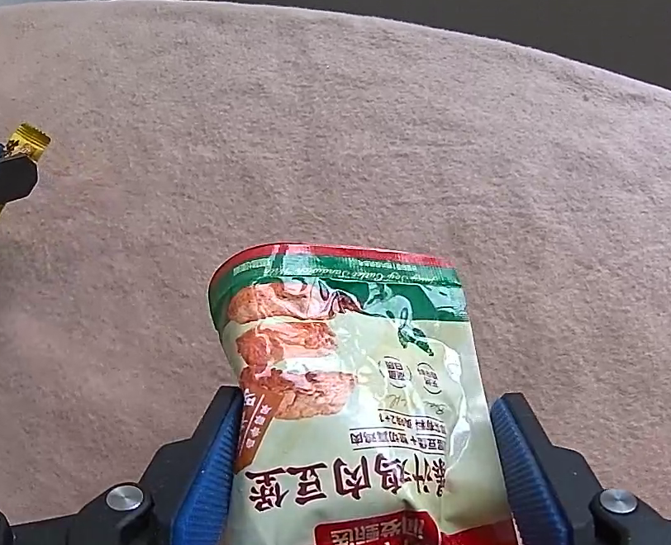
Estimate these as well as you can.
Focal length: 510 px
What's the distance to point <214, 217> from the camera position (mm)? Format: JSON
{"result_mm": 204}
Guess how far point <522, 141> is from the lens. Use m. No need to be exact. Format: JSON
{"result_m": 0.21}
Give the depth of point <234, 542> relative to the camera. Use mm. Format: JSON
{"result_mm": 89}
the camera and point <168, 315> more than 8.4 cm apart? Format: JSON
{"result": true}
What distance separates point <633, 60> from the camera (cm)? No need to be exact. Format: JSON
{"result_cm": 58}
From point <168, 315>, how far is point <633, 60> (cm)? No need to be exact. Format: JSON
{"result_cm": 69}
